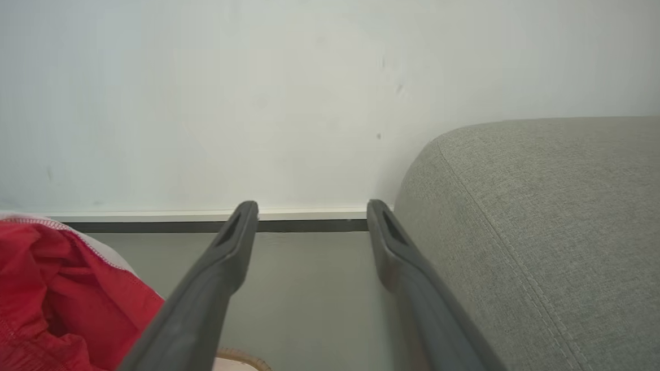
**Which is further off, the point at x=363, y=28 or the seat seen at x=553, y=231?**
the point at x=363, y=28

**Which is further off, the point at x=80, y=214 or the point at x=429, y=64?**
the point at x=80, y=214

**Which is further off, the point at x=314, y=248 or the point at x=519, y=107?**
the point at x=314, y=248

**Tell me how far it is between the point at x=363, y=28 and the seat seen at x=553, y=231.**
around 0.375 m

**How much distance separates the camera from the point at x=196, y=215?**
around 0.630 m

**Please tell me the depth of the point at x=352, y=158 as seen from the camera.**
around 0.548 m

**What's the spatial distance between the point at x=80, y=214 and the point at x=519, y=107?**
around 0.992 m

